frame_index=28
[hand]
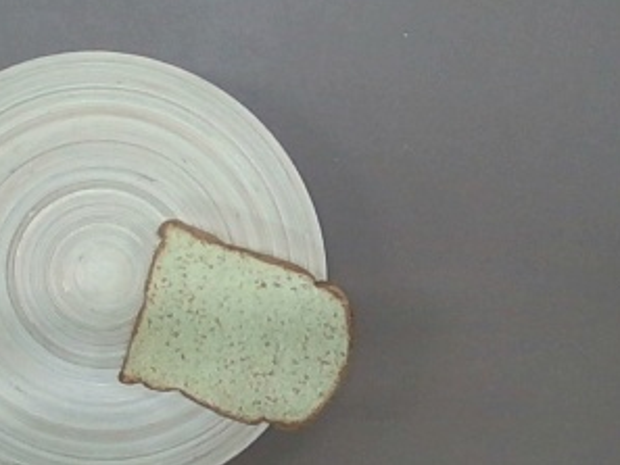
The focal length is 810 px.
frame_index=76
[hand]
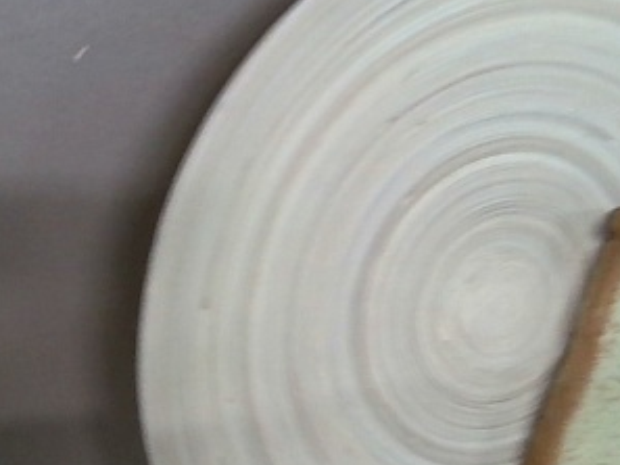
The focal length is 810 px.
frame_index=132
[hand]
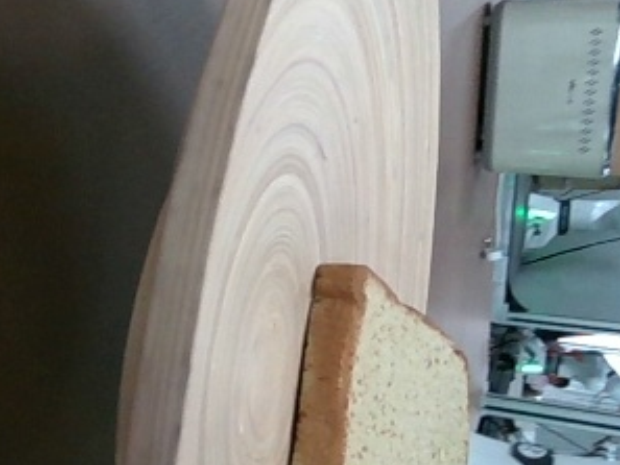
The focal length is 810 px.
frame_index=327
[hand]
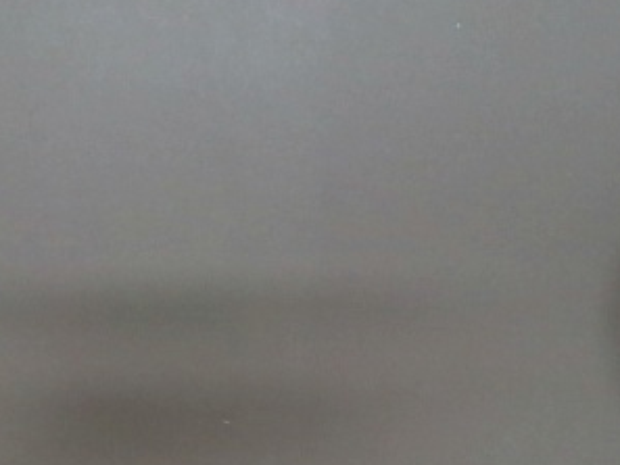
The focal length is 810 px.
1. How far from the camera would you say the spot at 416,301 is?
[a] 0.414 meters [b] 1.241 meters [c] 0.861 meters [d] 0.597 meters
[d]
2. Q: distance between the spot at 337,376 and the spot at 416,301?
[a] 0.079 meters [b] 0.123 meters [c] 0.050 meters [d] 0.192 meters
[a]
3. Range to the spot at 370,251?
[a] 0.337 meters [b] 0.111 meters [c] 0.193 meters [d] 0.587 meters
[d]
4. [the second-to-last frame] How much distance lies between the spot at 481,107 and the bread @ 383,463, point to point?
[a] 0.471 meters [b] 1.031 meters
[b]
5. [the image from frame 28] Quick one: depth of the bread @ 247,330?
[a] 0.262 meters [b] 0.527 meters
[b]
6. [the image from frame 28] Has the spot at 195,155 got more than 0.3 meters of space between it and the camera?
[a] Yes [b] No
[a]
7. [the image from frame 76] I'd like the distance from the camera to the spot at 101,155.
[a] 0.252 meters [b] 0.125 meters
[a]
